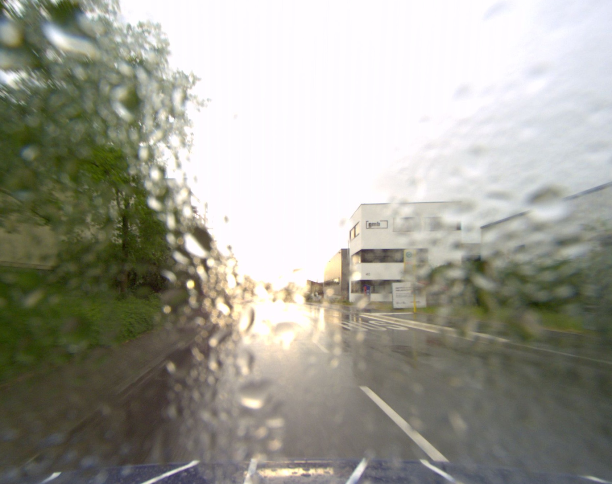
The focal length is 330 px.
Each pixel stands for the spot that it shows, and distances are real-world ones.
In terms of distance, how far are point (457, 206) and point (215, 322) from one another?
115 ft

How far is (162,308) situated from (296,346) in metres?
7.54

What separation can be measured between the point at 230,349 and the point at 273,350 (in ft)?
4.21

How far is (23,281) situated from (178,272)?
10.1 metres

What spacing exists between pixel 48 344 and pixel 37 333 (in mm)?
368

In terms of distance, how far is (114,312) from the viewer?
391 inches

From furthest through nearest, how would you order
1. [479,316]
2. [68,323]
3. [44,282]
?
[479,316] → [44,282] → [68,323]

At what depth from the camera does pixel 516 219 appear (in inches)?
935

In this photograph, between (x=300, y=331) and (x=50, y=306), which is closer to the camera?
(x=50, y=306)

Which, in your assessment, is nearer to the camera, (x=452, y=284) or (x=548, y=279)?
(x=548, y=279)

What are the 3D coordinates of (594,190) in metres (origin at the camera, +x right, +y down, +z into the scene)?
(13.02, -2.13, 18.13)

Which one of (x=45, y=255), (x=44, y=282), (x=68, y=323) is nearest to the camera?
(x=68, y=323)

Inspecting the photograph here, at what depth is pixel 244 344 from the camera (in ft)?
32.5

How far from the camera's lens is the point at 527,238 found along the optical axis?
22493 millimetres

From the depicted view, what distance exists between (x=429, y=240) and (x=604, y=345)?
34.2 metres

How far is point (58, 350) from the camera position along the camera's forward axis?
5.82 m

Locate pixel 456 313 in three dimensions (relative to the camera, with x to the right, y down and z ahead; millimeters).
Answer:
(7235, 3621, 17266)

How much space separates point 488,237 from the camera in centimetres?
2667

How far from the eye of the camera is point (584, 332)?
10682mm

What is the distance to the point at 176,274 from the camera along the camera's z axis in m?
19.1

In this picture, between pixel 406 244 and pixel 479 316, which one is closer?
pixel 479 316

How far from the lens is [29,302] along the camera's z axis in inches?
278

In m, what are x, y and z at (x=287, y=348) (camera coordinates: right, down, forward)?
(-0.55, 3.03, 9.05)
